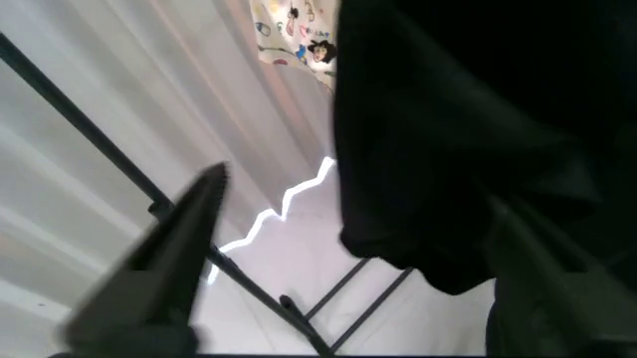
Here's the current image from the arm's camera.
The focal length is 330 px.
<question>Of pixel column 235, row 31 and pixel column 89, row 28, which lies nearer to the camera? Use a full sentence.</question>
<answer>Of pixel column 235, row 31 and pixel column 89, row 28, the lower depth value goes to pixel column 89, row 28.</answer>
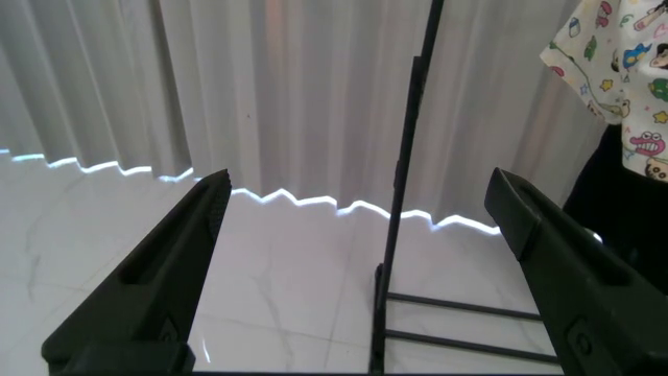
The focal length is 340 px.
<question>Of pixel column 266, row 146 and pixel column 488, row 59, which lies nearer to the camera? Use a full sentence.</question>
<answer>Of pixel column 266, row 146 and pixel column 488, row 59, the lower depth value goes to pixel column 488, row 59.</answer>
